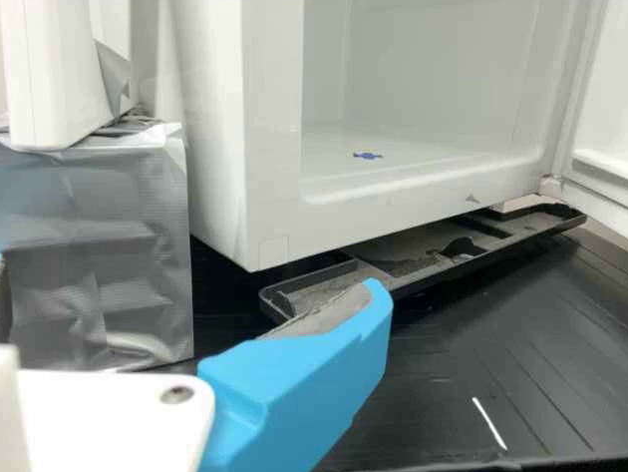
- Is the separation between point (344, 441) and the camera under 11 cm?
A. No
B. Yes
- A
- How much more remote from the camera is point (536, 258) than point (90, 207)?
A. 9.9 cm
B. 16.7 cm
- B
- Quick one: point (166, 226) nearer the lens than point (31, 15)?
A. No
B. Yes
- A
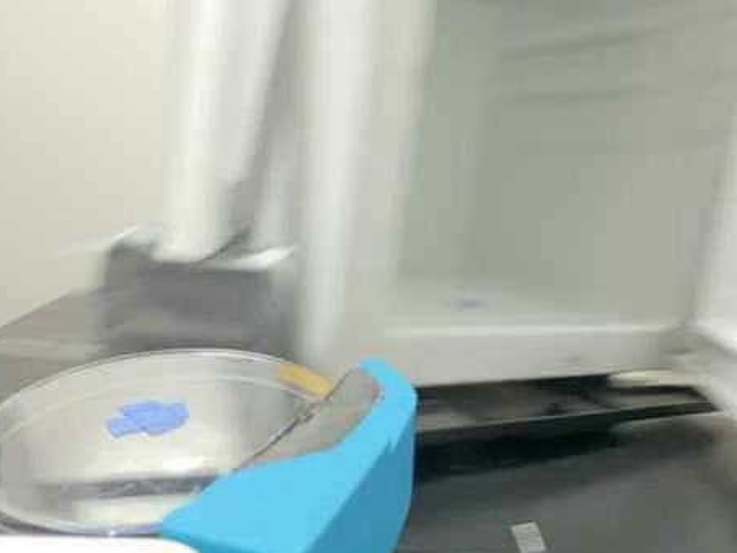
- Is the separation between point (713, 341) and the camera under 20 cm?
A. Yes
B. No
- B
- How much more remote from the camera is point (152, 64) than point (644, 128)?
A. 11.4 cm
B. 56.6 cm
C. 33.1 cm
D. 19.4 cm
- B
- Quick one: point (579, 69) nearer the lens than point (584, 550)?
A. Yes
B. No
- B
